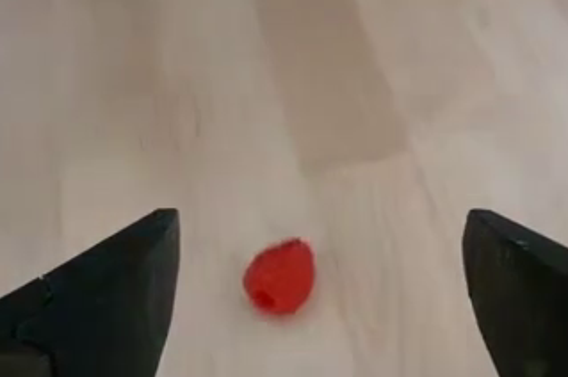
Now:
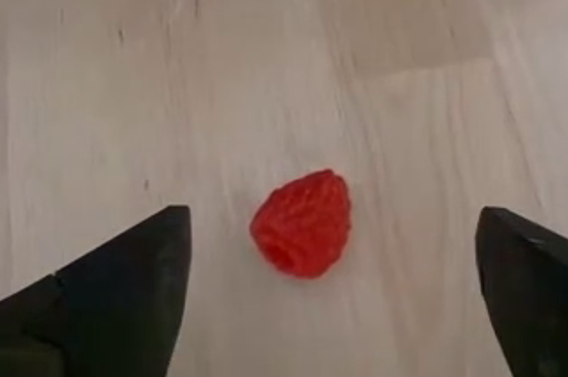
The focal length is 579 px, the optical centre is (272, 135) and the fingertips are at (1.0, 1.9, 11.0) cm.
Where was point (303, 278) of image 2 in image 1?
[281, 314]
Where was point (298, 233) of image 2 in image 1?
[275, 282]
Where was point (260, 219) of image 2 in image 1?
[248, 274]
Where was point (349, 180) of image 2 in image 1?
[312, 245]
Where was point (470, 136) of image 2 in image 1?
[401, 211]
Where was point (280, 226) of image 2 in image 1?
[262, 277]
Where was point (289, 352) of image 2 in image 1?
[273, 372]
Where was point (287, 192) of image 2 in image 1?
[266, 254]
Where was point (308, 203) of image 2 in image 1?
[282, 260]
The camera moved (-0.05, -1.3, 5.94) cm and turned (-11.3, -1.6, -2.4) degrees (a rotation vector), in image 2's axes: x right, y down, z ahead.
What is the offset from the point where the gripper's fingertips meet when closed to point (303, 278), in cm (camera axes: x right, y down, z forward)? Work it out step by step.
Same point in image 1: (281, 314)
Lens distortion: small
Corrected for the turn = (281, 314) rotated by (11.3, 1.6, 2.4) degrees = (292, 195)
Disparity in y = 195 - 278 = -83 px
Pixels from centre = 195 - 135 = 60 px
Depth = (focal length * move down - pixels from centre * move ahead) / disparity = (579 * (-1.3) - 60 * 5.94) / (-83) = (-752.7 - 356.4) / (-83) = -1109.1 / (-83) = 13.4 cm
Right of the camera = (x - centre x) * depth / focal length = (303 - 272) * 13.4 / 579 = 0.7 cm
Down from the camera = (y - centre y) * depth / focal length = (278 - 135) * 13.4 / 579 = 3.3 cm
Offset = (right, down, depth) - fingertips = (0.7, 3.3, 13.4) - (1.0, 1.9, 11.0) = (-0.3, 1.4, 2.4) cm
Would the fingertips close on that exact spot? no
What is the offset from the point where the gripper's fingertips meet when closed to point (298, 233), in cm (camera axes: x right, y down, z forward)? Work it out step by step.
Same point in image 1: (275, 282)
Lens distortion: small
Corrected for the turn = (275, 282) rotated by (11.3, 1.6, 2.4) degrees = (287, 165)
Disparity in y = 165 - 233 = -68 px
Pixels from centre = 165 - 135 = 30 px
Depth = (focal length * move down - pixels from centre * move ahead) / disparity = (579 * (-1.3) - 30 * 5.94) / (-68) = (-752.7 - 178.2) / (-68) = -930.9 / (-68) = 13.7 cm
Right of the camera = (x - centre x) * depth / focal length = (298 - 272) * 13.7 / 579 = 0.6 cm
Down from the camera = (y - centre y) * depth / focal length = (233 - 135) * 13.7 / 579 = 2.3 cm
Offset = (right, down, depth) - fingertips = (0.6, 2.3, 13.7) - (1.0, 1.9, 11.0) = (-0.4, 0.4, 2.7) cm
Would the fingertips close on that exact spot? no
